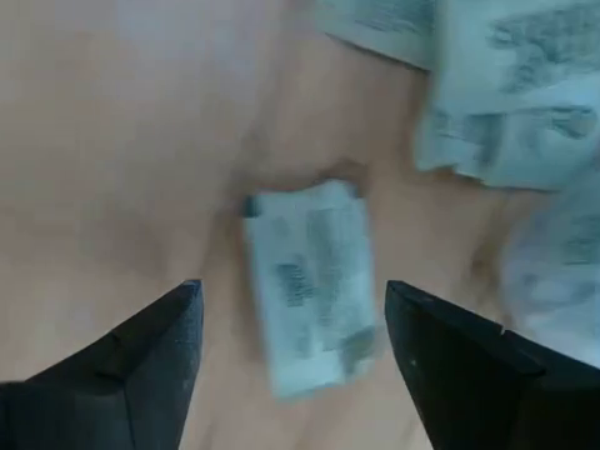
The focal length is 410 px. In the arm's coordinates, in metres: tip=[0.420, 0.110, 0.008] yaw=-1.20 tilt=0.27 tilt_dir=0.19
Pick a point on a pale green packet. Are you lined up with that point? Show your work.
Pale green packet: pixel (306, 226)
Going straight down, the gripper lands at: (295, 285)
Gap right in the picture ≈ 0.004 m
Gap up in the picture ≈ 0.018 m
Picture right, in the arm's axes = (cos(yaw), sin(yaw)) = (cos(-1.20), sin(-1.20)) = (0.362, -0.932)
Picture up, in the arm's axes = (-sin(yaw), cos(yaw)) = (0.932, 0.362)
Move = gap right × picture right + gap up × picture up = 0.004 × (0.362, -0.932) + 0.018 × (0.932, 0.362) = (0.018, 0.003) m
Target = tip + move = (0.420, 0.110) + (0.018, 0.003) = (0.438, 0.113) m
Distance to move = √(0.018² + 0.003²) = 0.018 m
Lined up (within 0.02 m)? 0.018 < 0.02, so yes
